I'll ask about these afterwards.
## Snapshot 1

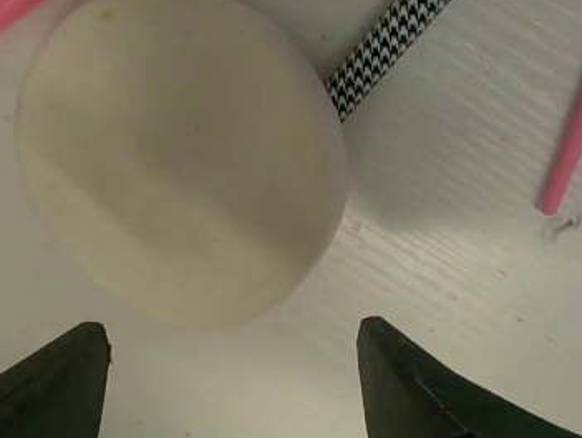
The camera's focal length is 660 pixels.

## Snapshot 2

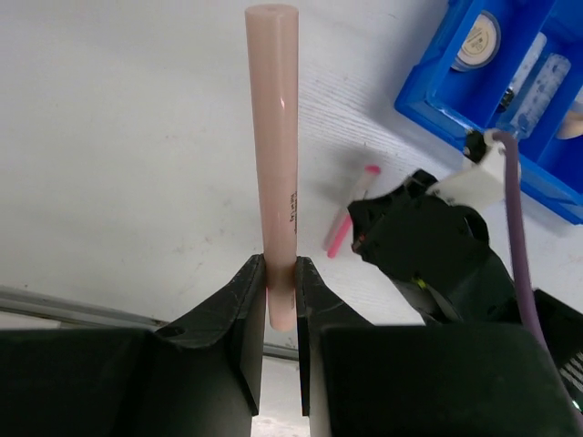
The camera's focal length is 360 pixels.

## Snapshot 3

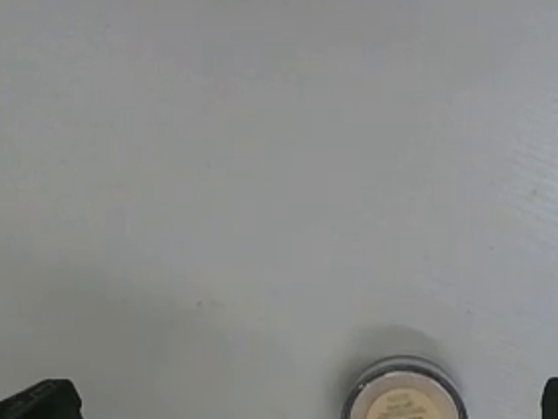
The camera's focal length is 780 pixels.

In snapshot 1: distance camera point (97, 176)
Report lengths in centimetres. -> 16.8cm.
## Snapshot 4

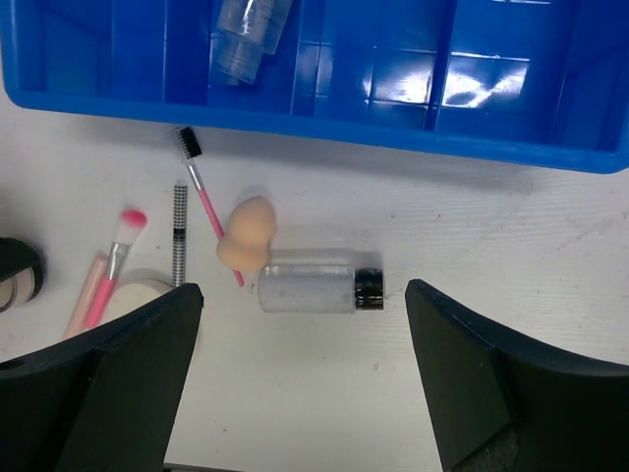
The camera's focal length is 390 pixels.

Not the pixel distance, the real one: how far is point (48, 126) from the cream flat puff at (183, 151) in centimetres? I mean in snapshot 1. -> 3.8cm.
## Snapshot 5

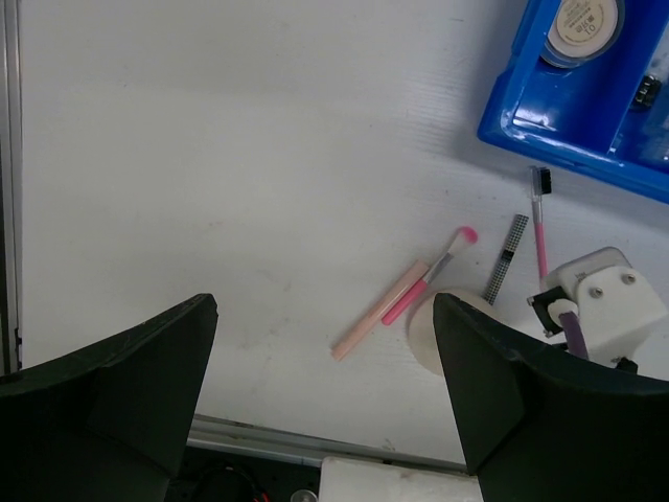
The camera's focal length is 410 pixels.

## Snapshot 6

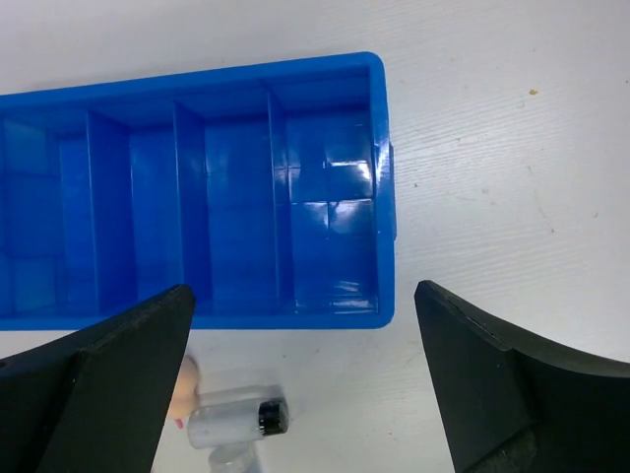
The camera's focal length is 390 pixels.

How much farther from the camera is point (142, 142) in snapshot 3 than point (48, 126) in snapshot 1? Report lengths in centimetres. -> 25.3cm.
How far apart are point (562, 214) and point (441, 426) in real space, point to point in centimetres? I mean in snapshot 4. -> 21.5cm.
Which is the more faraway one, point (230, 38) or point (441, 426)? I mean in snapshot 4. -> Point (230, 38).
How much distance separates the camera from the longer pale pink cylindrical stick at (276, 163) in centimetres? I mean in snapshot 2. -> 11.4cm.
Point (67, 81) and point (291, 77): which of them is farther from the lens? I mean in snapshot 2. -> Point (67, 81).
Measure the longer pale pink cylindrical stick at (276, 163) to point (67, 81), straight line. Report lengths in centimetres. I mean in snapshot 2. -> 35.5cm.
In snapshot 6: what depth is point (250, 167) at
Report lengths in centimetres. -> 37.1cm.
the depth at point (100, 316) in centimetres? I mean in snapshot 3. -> 41.9cm.
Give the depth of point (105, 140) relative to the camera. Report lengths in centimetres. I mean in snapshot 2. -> 37.6cm.
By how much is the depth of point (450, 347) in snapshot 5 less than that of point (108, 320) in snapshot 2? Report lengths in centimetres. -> 28.7cm.
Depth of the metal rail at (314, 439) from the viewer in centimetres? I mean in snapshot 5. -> 43.9cm.
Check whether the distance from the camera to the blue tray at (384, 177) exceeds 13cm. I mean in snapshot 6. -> Yes.
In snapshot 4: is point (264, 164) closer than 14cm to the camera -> No.
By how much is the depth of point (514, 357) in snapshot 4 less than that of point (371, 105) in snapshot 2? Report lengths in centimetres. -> 34.6cm.
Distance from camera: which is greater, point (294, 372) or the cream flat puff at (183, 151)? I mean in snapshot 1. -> Point (294, 372).
